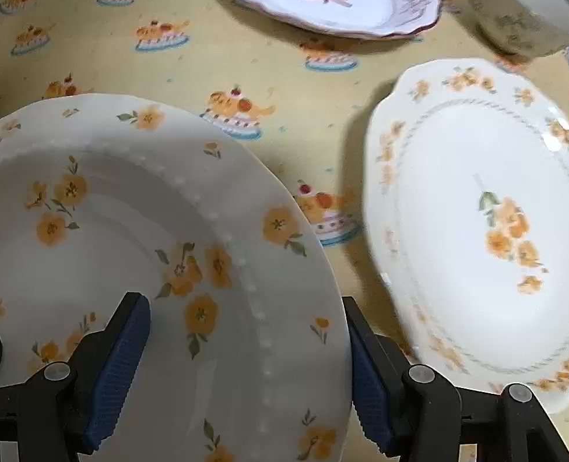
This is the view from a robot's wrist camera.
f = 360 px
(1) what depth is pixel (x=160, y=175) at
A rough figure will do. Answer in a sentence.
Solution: Pixel (x=160, y=175) appears at a camera distance of 11 centimeters.
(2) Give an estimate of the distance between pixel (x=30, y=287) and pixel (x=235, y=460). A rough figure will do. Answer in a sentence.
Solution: The direct distance between pixel (x=30, y=287) and pixel (x=235, y=460) works out to 11 centimeters.
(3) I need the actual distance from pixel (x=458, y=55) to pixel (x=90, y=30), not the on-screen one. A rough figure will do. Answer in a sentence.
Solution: The 3D distance between pixel (x=458, y=55) and pixel (x=90, y=30) comes to 29 centimeters.
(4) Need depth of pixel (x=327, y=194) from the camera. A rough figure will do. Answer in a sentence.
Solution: Pixel (x=327, y=194) sits 19 centimeters from the camera.
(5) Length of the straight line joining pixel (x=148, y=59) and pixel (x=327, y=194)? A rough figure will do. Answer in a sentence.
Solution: Measured point to point, pixel (x=148, y=59) and pixel (x=327, y=194) are 15 centimeters apart.
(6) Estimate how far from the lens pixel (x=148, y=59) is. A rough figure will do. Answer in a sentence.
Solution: The camera is separated from pixel (x=148, y=59) by 20 centimeters.
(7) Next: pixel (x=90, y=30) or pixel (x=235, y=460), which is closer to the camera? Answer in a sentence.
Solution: Between pixel (x=90, y=30) and pixel (x=235, y=460), the one more in the foreground is pixel (x=235, y=460).
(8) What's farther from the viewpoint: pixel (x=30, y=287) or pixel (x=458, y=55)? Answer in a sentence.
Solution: In this photo, of pixel (x=30, y=287) and pixel (x=458, y=55), the more distant one is pixel (x=458, y=55).
